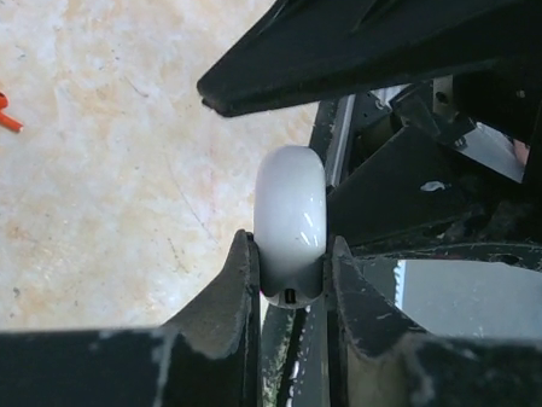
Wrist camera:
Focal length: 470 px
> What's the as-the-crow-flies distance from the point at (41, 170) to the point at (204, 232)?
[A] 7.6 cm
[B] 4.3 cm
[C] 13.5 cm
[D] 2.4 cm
[C] 13.5 cm
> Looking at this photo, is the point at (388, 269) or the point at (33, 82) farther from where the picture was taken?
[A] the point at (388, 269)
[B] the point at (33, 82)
[A] the point at (388, 269)
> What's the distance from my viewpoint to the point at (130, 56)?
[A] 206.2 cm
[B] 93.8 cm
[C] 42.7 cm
[C] 42.7 cm
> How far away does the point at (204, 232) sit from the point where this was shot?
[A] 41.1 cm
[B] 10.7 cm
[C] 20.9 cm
[A] 41.1 cm
